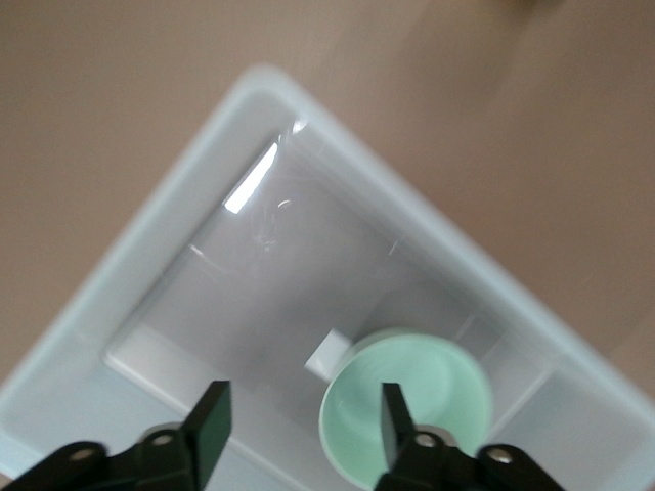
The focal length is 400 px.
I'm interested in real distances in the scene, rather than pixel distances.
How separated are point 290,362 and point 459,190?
0.606ft

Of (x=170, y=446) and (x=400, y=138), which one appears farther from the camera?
(x=400, y=138)

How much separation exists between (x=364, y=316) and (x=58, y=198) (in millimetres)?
238

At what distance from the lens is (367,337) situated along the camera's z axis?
1.024 feet

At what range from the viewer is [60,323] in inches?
11.35

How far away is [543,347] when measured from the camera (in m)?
0.327

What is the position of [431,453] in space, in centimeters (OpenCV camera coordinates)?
(2.7, 5.5, 10.7)

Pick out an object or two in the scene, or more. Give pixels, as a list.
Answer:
- bowl [412, 407]
- clear bin [155, 235]

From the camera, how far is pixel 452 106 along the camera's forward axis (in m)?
0.283

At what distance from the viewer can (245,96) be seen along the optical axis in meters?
0.237

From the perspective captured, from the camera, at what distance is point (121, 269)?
0.268 metres

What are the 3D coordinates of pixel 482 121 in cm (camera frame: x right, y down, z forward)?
(11.0, -9.3, 28.6)

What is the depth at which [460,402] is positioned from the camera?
32.0 cm

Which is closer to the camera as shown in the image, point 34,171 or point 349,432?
point 34,171

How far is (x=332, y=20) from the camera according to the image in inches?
10.48

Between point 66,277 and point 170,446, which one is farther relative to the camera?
point 66,277

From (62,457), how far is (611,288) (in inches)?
14.44

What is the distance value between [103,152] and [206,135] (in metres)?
0.072
